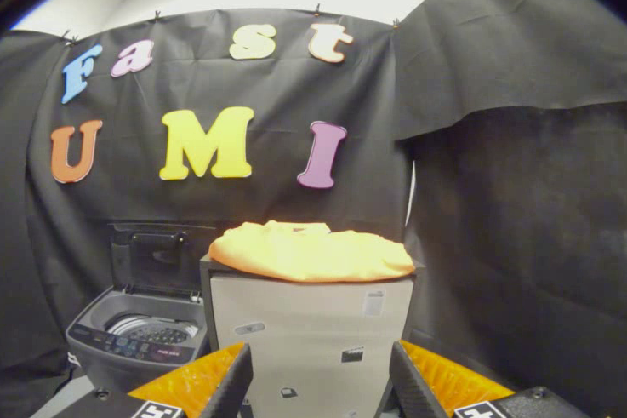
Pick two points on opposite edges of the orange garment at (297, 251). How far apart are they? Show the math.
Actual size ≈ 33.3 cm
Opposite edges: (210, 247), (410, 258)
Size in the image = √((410 − 210)² + (258 − 247)²) = 200 px
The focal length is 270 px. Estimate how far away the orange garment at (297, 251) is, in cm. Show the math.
Distance = focal length × actual size / size in the image = 270 × 33.3 / 200 = 45.0 cm
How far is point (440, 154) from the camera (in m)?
0.81
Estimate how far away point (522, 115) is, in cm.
44.9
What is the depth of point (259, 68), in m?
0.84
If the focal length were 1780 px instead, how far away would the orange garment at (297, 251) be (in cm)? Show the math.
Distance = focal length × actual size / size in the image = 1780 × 33.3 / 200 = 296.4 cm
